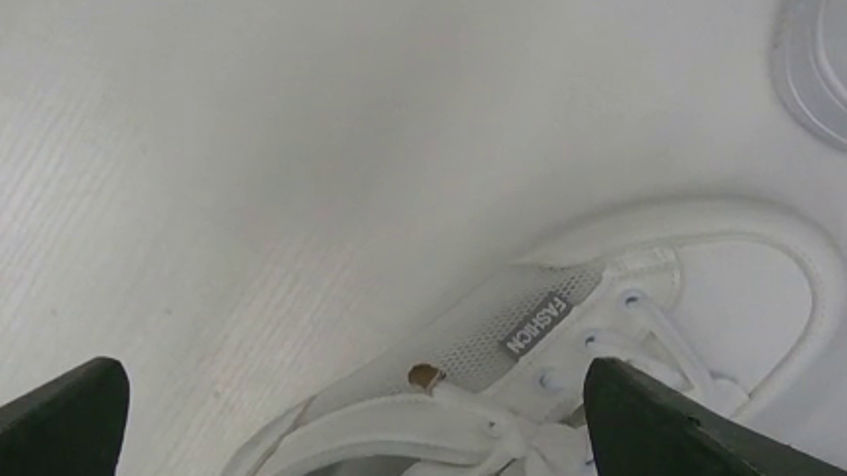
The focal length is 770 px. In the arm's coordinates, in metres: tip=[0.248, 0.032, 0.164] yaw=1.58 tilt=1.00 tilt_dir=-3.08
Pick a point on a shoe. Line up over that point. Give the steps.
Shoe: at (427, 471)
Where the gripper would land: (380, 378)
Error right in the picture: about 0.014 m
Error up in the picture: about -0.026 m
Picture right, in the arm's axes = (cos(yaw), sin(yaw)) = (cos(1.58), sin(1.58)) = (-0.009, 1.000)
Picture up, in the arm's axes = (-sin(yaw), cos(yaw)) = (-1.000, -0.009)
Move = error right * picture right + error up * picture up = 0.014 * (-0.009, 1.000) + (-0.026) * (-1.000, -0.009) = (0.026, 0.014) m
New position = tip + move = (0.248, 0.032) + (0.026, 0.014) = (0.274, 0.046) m
Distance to move = sqrt(0.026^2 + 0.014^2) = 0.030 m
Lined up to begin with (within 0.02 m)? 0.030 >= 0.02, so no
